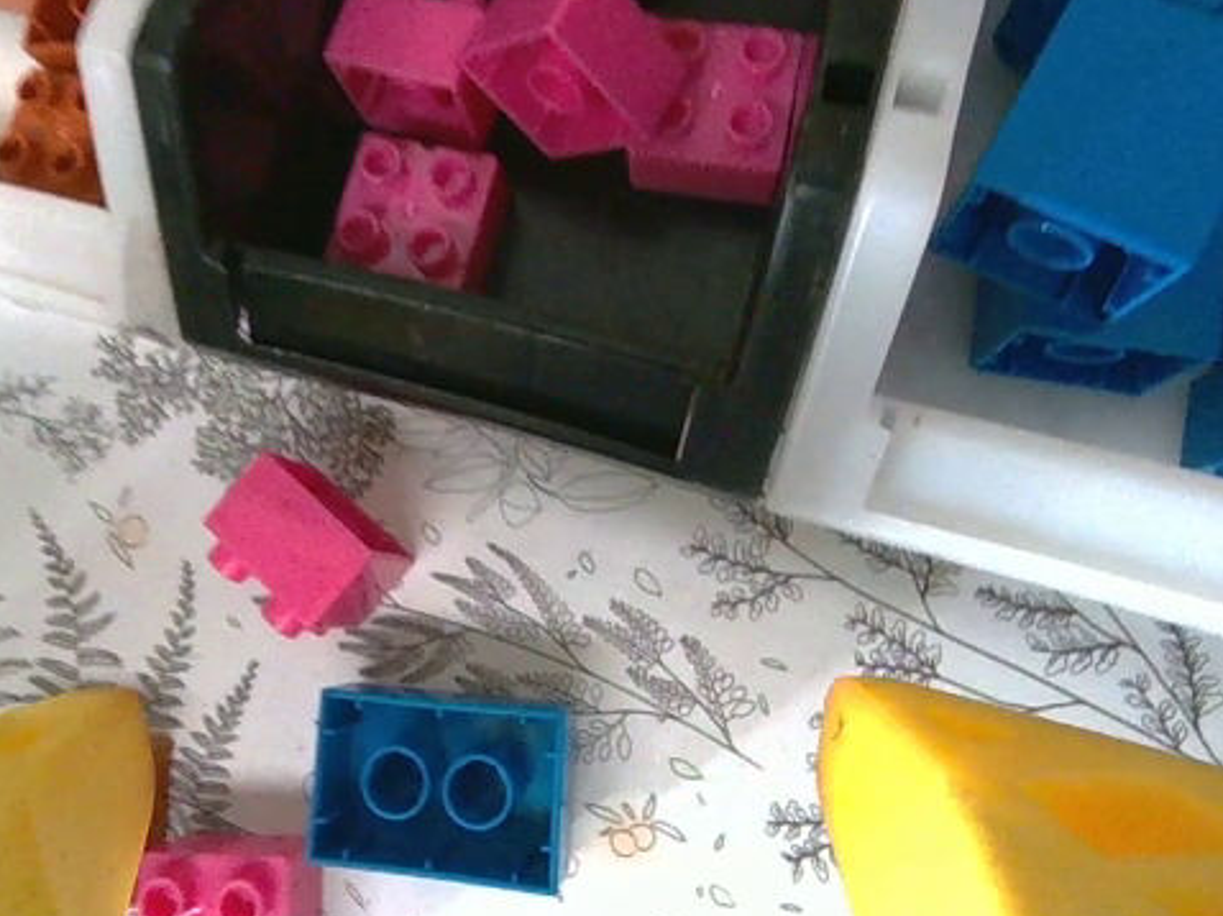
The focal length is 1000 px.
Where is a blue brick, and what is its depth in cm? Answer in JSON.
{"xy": [443, 786], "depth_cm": 18.4}
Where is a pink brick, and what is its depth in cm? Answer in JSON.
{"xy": [305, 543], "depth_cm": 19.2}
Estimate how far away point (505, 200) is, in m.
0.23
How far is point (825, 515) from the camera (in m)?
0.17
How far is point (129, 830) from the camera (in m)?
0.09
